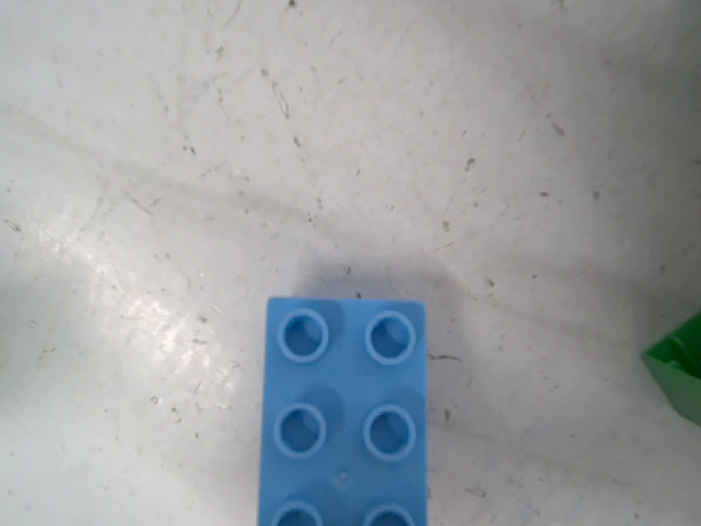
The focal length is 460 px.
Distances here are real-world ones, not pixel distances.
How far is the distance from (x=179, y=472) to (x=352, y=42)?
103 millimetres

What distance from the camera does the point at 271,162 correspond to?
10.5 cm

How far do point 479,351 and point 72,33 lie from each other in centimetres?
11.1

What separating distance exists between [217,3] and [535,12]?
6.7cm

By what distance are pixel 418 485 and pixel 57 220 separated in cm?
9.5

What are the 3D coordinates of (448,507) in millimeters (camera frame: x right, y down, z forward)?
(25, 59, 114)

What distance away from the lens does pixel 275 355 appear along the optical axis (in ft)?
0.288

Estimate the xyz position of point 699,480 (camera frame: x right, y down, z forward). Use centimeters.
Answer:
(9.0, 5.3, 11.6)

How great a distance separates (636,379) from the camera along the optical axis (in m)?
0.113

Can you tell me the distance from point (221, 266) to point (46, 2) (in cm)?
6.1

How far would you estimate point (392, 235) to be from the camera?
0.351 feet

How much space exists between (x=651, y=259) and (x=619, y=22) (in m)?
0.049

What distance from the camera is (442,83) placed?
0.342ft

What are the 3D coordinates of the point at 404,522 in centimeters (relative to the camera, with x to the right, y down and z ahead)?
(1.0, 4.5, 8.1)

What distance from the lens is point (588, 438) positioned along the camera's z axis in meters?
0.114

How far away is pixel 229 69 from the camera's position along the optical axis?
0.102 metres

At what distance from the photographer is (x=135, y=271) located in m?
0.106

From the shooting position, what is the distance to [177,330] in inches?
4.23
